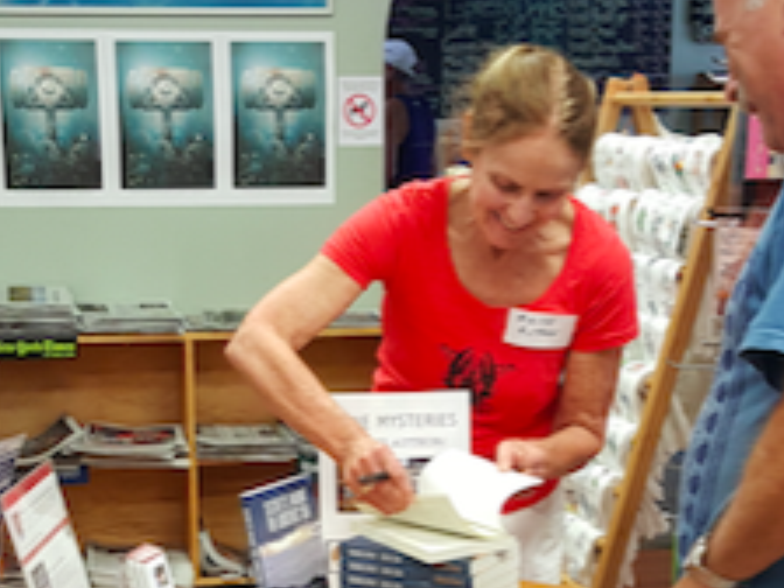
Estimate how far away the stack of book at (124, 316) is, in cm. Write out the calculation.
Edge pixels: (78, 318), (182, 318)
Real size ≈ 35.0 cm
Apparent size = 182 − 78 = 104 px
Focal length ≈ 1530 px
Distance = focal length × real size / apparent size = 1530 × 35.0 / 104 = 514.9 cm
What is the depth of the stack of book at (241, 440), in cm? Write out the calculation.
Edge pixels: (196, 442), (297, 442)
Real size ≈ 35.2 cm
Apparent size = 297 − 196 = 101 px
Distance = focal length × real size / apparent size = 1530 × 35.2 / 101 = 533.2 cm
